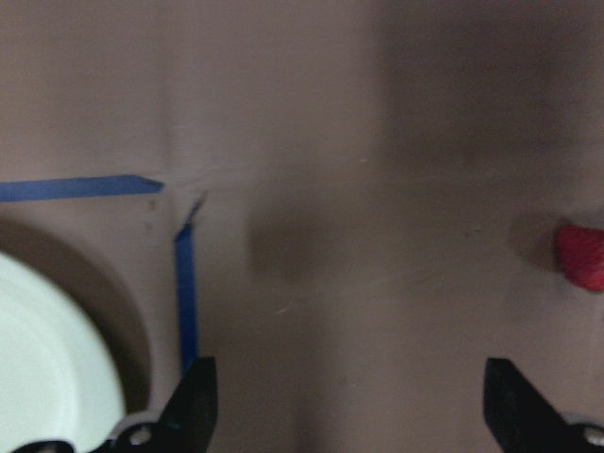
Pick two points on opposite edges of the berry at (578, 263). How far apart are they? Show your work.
Real size ≈ 3.2 cm
Edge pixels: (578, 226), (578, 286)
Size in pixels = 286 − 226 = 60 px
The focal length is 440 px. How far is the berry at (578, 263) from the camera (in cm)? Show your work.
Depth = focal length × real size ÷ size in pixels = 440 × 3.2 ÷ 60 = 23.5 cm
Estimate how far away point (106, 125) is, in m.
0.199
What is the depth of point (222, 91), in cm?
20.2
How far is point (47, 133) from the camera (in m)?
0.192
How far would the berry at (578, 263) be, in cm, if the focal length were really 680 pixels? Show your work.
Depth = focal length × real size ÷ size in pixels = 680 × 3.2 ÷ 60 = 36.3 cm
